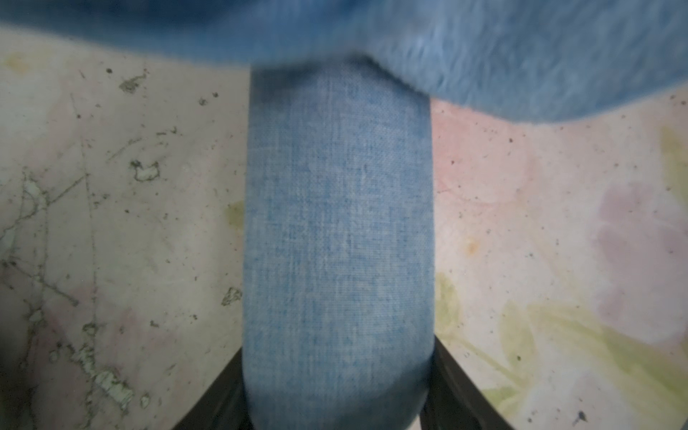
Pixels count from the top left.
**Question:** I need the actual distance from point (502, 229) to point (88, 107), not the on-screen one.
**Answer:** About 198 mm.

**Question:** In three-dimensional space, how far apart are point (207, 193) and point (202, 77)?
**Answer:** About 50 mm.

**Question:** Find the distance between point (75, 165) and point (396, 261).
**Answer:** About 140 mm.

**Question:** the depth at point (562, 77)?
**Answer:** About 56 mm.

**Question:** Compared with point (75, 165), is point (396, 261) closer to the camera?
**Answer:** Yes.

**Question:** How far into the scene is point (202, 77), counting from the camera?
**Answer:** About 111 mm.

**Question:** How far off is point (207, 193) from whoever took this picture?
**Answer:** About 108 mm.

